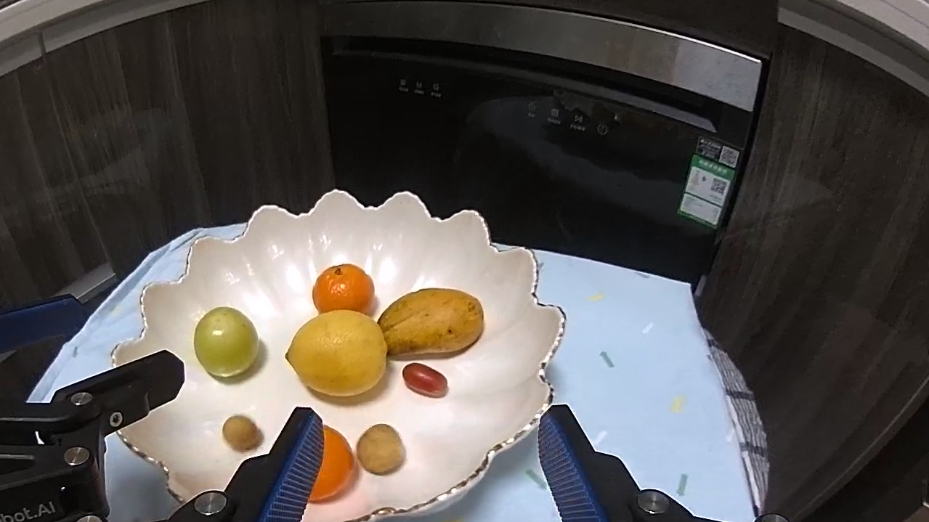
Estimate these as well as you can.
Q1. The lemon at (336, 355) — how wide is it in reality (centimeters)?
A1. 6.3 cm.

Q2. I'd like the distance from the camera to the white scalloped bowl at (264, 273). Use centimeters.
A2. 35.2 cm.

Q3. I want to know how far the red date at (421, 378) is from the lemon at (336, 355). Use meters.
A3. 0.059 m.

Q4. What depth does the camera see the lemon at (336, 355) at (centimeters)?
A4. 26.0 cm.

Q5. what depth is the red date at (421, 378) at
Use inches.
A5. 11.2 in.

